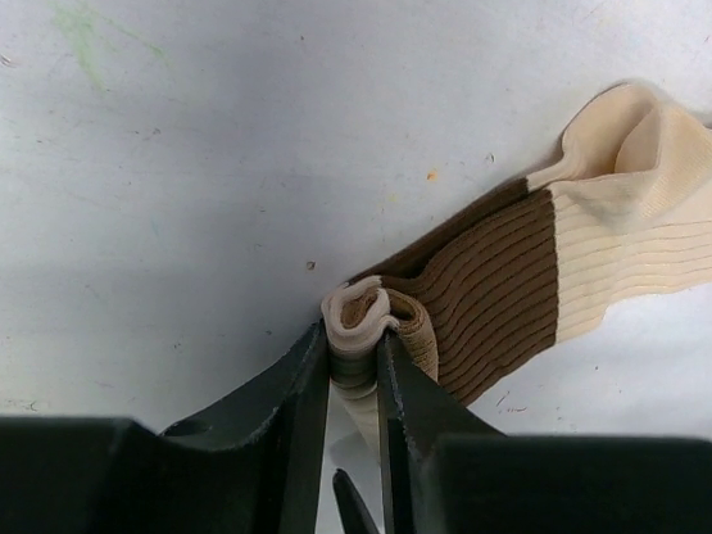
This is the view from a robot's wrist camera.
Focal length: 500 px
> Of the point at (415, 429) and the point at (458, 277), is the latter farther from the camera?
Yes
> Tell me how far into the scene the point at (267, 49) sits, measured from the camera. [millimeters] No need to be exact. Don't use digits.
One hundred eleven millimetres
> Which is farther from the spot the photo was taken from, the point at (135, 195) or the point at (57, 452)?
The point at (135, 195)
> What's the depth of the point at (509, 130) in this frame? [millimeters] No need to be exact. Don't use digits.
One hundred fifty-two millimetres
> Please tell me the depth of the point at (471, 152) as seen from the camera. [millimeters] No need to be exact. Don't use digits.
One hundred forty-nine millimetres
